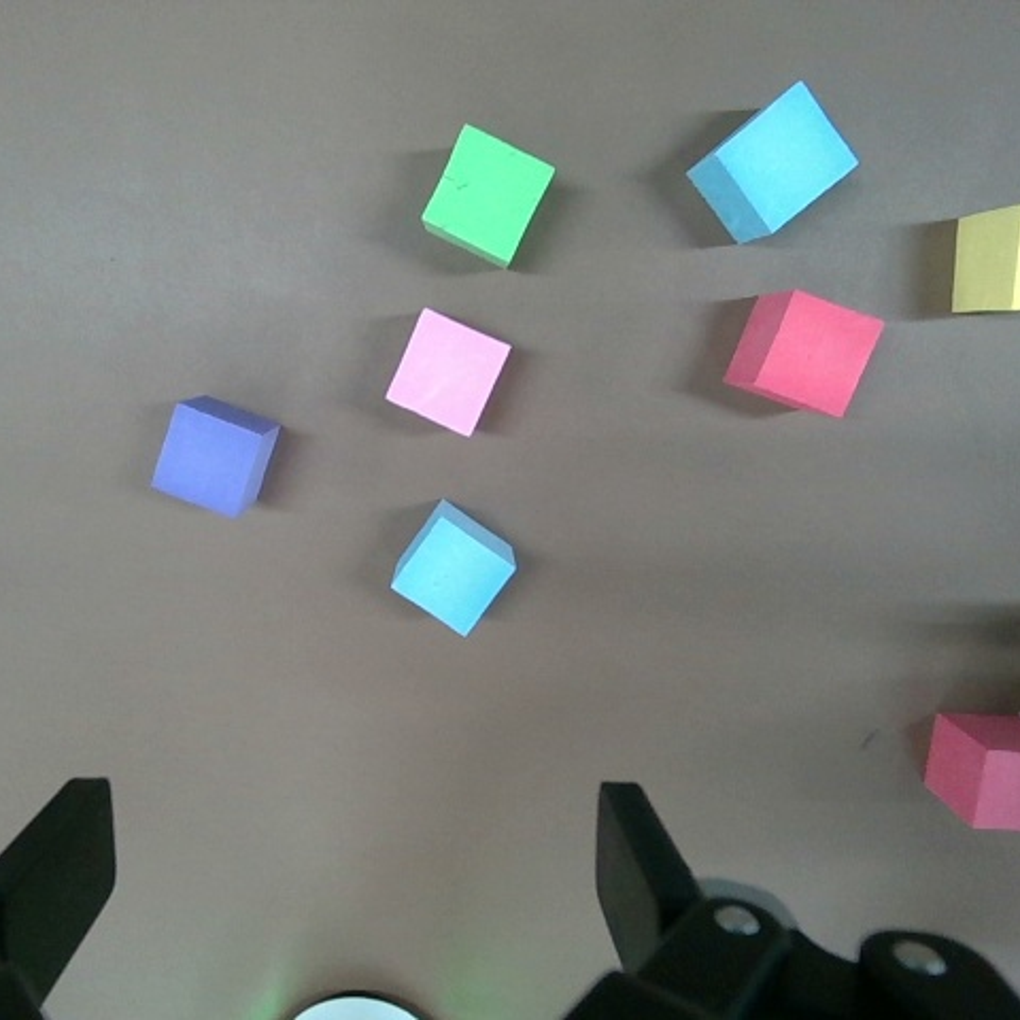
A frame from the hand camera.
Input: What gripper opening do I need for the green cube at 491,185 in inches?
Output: ~2.3 inches.
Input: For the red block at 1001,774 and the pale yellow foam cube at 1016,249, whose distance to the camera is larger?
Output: The red block.
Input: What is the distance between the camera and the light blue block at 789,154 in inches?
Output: ~18.8 inches.
